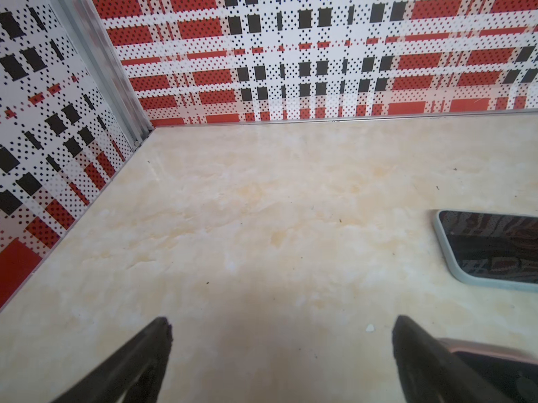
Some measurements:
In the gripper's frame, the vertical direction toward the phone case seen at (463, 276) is down.
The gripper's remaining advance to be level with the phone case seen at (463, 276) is 3 inches.
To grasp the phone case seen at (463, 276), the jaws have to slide right.
